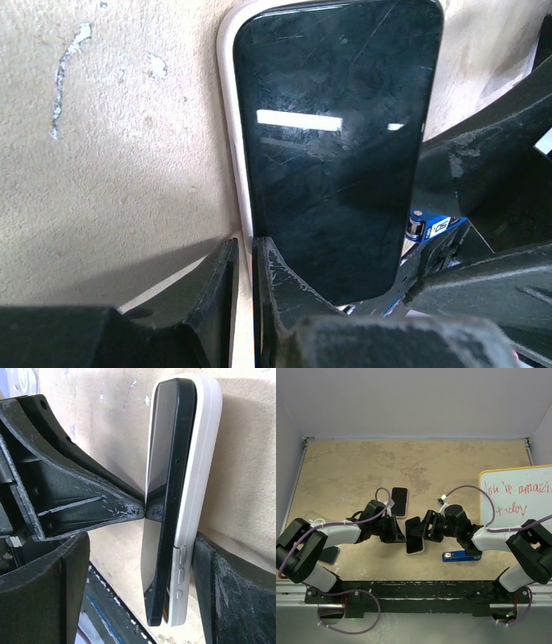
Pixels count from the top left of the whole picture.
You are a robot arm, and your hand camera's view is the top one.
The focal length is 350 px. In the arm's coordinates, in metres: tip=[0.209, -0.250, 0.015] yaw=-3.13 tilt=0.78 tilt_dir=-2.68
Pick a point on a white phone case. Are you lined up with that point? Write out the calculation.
White phone case: at (229, 110)
Spot straight below the gripper: (246, 243)
Error right in the image ≈ -0.004 m
Error up in the image ≈ 0.059 m
Image right, in the arm's axes = (cos(yaw), sin(yaw)) = (cos(-3.13), sin(-3.13)) = (-1.000, -0.012)
Image up, in the arm's axes = (-sin(yaw), cos(yaw)) = (0.012, -1.000)
Move = error right · image right + error up · image up = -0.004 · (-1.000, -0.012) + 0.059 · (0.012, -1.000) = (0.005, -0.059) m
Target = tip + move = (0.209, -0.250) + (0.005, -0.059) = (0.214, -0.309) m
Length of the move = √(0.005² + (-0.059)²) = 0.059 m
Lined up (within 0.02 m)? 0.059 ≥ 0.02, so no
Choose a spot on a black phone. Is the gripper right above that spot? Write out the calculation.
Black phone: at (333, 143)
Spot straight below the gripper: (246, 243)
Error right in the image ≈ 0.028 m
Error up in the image ≈ 0.045 m
Image right, in the arm's axes = (cos(yaw), sin(yaw)) = (cos(-3.13), sin(-3.13)) = (-1.000, -0.012)
Image up, in the arm's axes = (-sin(yaw), cos(yaw)) = (0.012, -1.000)
Move = error right · image right + error up · image up = 0.028 · (-1.000, -0.012) + 0.045 · (0.012, -1.000) = (-0.027, -0.045) m
Target = tip + move = (0.209, -0.250) + (-0.027, -0.045) = (0.182, -0.295) m
Length of the move = √((-0.027)² + (-0.045)²) = 0.052 m
Lined up (within 0.02 m)? 0.052 ≥ 0.02, so no
